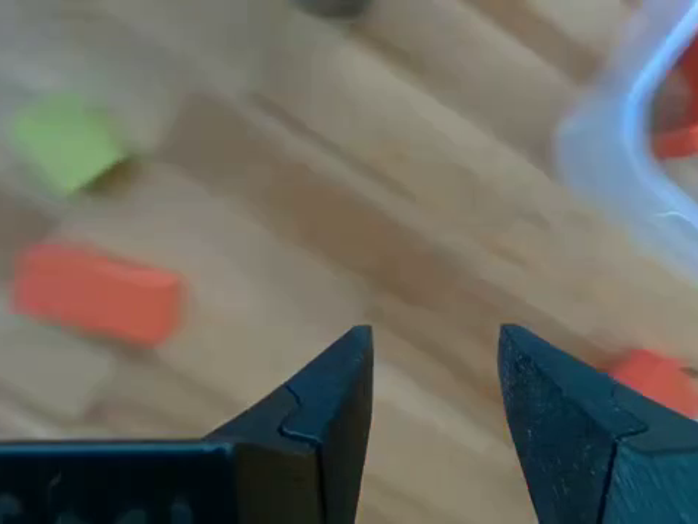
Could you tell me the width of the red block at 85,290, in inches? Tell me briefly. The red block at 85,290 is roughly 1.3 inches across.
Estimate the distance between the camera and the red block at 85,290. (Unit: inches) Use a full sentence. The red block at 85,290 is at a depth of 7.8 inches.
